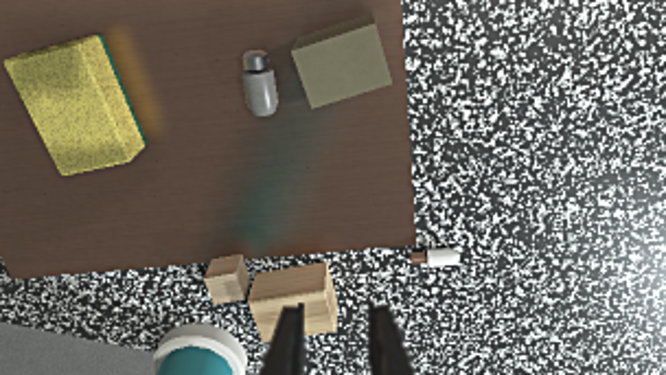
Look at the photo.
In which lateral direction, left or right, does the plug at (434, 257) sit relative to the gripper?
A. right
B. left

A. right

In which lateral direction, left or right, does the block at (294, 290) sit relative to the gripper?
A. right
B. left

B. left

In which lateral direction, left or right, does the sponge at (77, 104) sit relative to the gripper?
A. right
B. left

B. left

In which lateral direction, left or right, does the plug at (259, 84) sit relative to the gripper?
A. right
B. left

B. left

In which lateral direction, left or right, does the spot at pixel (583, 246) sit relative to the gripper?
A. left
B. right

B. right

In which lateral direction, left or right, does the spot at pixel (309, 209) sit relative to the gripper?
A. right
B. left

B. left

